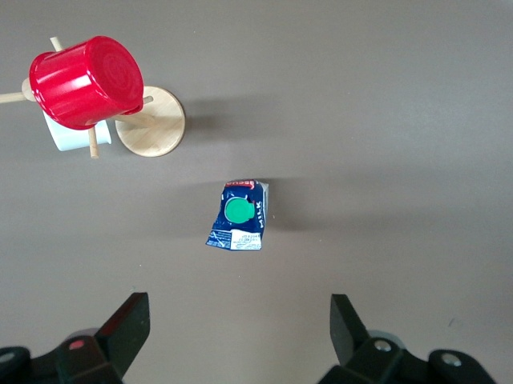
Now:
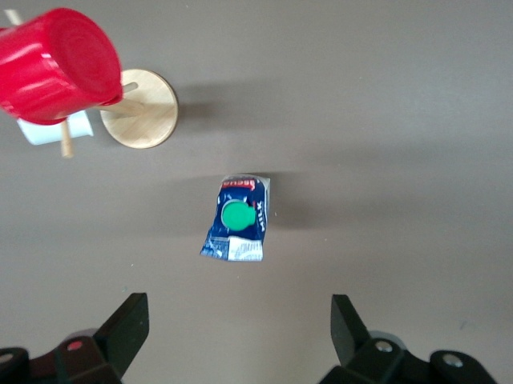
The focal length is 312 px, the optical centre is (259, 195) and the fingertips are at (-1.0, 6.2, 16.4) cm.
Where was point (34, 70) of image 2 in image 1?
[77, 84]
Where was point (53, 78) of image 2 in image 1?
[92, 89]
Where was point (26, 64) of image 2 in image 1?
[71, 79]
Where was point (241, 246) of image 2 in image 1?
[242, 237]
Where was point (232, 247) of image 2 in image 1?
[234, 238]
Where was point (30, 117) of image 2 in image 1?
[68, 122]
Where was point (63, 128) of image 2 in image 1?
[91, 134]
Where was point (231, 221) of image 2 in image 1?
[233, 215]
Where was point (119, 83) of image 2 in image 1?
[141, 95]
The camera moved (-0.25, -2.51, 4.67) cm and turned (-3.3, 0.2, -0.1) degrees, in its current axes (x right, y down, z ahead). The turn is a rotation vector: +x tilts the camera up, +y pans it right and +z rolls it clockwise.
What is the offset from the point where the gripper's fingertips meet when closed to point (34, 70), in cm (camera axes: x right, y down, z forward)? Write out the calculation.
Match in image 1: (77, 84)
Lens distortion: small
Corrected for the turn = (77, 84) rotated by (3.3, -0.2, 0.1) degrees = (72, 63)
Shift in x = 72 − 34 = 38 px
Pixels from centre = 72 − 259 = -187 px
Depth = (focal length × move right − pixels from centre × move ahead) ÷ shift = (312 × (-0.25) − (-187) × 4.67) ÷ 38 = (-78 − (-873.29)) ÷ 38 = 795.29 ÷ 38 = 20.9 cm
Right of the camera ≈ -15.2 cm
Down from the camera ≈ -8.5 cm
From the fingertips = (right, down, depth) − fingertips = (-15.2, -8.5, 20.9) − (-1.0, 6.2, 16.4) = (-14.2, -14.7, 4.5) cm
Between the fingers? no
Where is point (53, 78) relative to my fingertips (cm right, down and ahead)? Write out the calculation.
Match in image 1: (92, 89)
Lens distortion: small
Corrected for the turn = (92, 89) rotated by (3.3, -0.2, 0.1) degrees = (87, 68)
Shift in x = 87 − 53 = 34 px
Pixels from centre = 87 − 259 = -172 px
Depth = (focal length × move right − pixels from centre × move ahead) ÷ shift = (312 × (-0.25) − (-172) × 4.67) ÷ 34 = (-78 − (-803.24)) ÷ 34 = 725.24 ÷ 34 = 21.3 cm
Right of the camera ≈ -14.2 cm
Down from the camera ≈ -8.1 cm
From the fingertips = (right, down, depth) − fingertips = (-14.2, -8.1, 21.3) − (-1.0, 6.2, 16.4) = (-13.2, -14.3, 4.9) cm
Between the fingers? no
